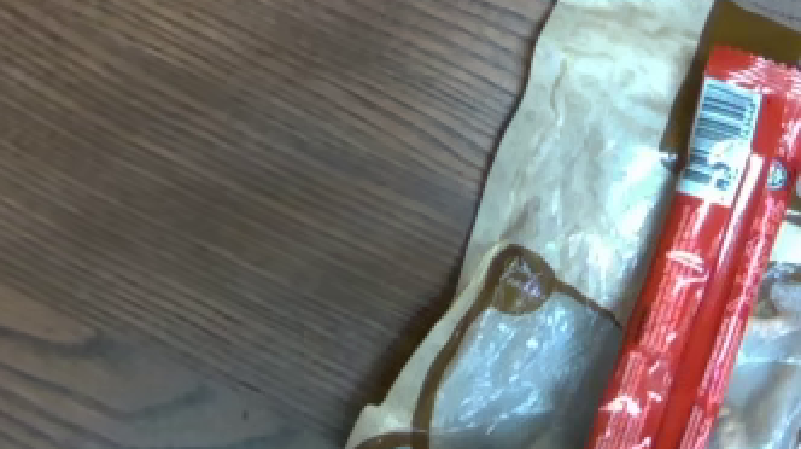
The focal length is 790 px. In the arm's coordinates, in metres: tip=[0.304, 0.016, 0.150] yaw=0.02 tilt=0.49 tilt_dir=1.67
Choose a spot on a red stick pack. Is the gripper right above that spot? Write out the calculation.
Red stick pack: pixel (763, 102)
Where the gripper would land: (401, 252)
Gap right in the image ≈ 0.099 m
Gap up in the image ≈ 0.046 m
Image right, in the arm's axes = (cos(yaw), sin(yaw)) = (cos(0.02), sin(0.02)) = (1.000, 0.020)
Image up, in the arm's axes = (-sin(yaw), cos(yaw)) = (-0.020, 1.000)
Move = gap right * image right + gap up * image up = 0.099 * (1.000, 0.020) + 0.046 * (-0.020, 1.000) = (0.098, 0.048) m
Goal = tip + move = (0.304, 0.016) + (0.098, 0.048) = (0.402, 0.064) m
Length of the move = sqrt(0.098^2 + 0.048^2) = 0.109 m
Lined up (within 0.02 m)? 0.109 >= 0.02, so no
